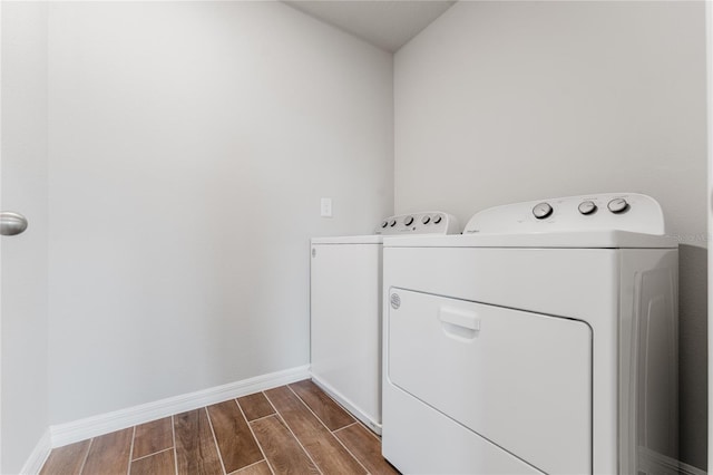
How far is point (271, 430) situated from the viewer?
1226 mm

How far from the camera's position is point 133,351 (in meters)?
1.26

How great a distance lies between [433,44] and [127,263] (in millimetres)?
1997

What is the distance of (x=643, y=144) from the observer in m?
1.02

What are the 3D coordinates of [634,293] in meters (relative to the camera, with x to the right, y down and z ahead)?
(0.56, 0.11, 0.61)

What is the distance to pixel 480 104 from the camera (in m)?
1.54

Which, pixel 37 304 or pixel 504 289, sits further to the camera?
pixel 37 304

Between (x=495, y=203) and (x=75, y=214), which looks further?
(x=495, y=203)

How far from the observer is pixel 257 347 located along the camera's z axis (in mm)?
1553

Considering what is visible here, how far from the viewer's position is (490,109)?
1498 mm

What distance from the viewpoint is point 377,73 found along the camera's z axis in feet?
6.68

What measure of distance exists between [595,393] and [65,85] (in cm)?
192

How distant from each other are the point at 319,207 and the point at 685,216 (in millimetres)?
1502

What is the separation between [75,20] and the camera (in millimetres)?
1177

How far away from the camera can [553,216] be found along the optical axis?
3.78 ft

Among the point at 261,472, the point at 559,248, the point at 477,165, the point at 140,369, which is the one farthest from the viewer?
the point at 477,165

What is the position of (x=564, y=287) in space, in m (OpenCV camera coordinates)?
(0.44, 0.10, 0.62)

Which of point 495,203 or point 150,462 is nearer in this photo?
point 150,462

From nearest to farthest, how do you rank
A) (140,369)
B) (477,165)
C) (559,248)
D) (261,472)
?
(559,248) → (261,472) → (140,369) → (477,165)

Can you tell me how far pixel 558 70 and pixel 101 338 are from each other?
2172 millimetres

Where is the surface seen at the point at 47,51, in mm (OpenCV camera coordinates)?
(-1167, -700, 1126)

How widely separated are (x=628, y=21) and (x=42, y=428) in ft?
8.29

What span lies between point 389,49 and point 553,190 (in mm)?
1499
